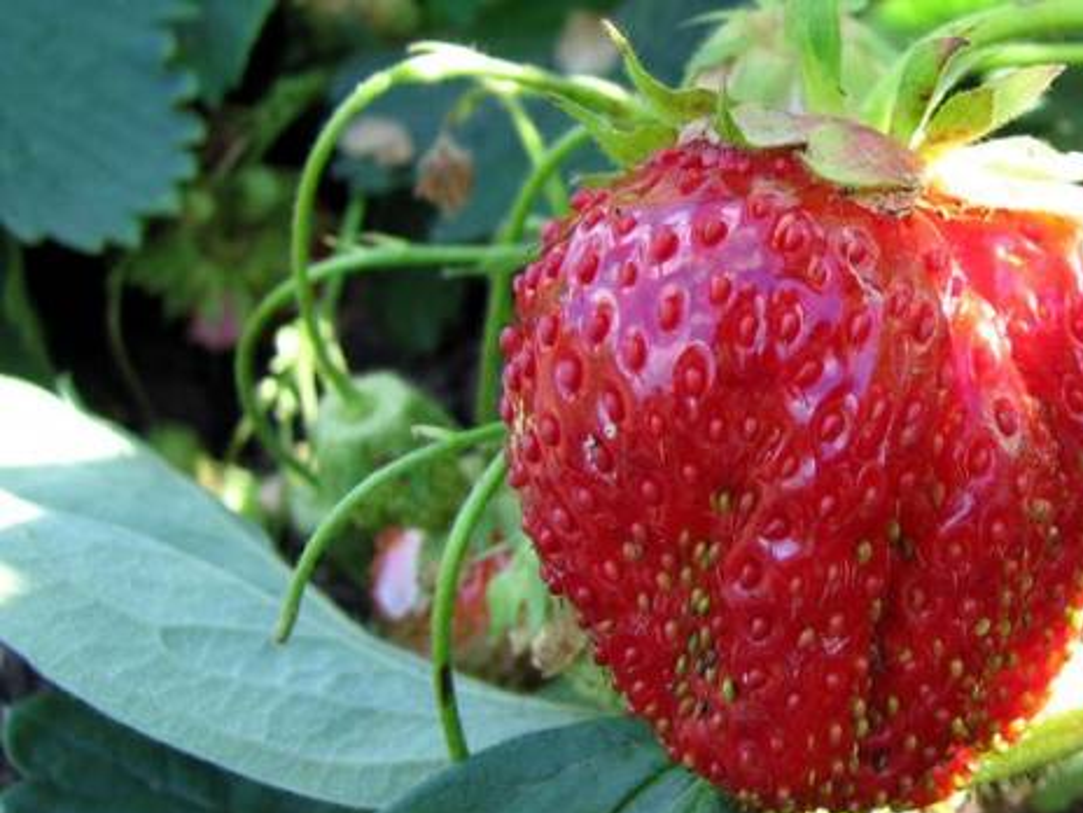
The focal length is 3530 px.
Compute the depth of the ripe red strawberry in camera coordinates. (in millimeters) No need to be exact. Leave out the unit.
208
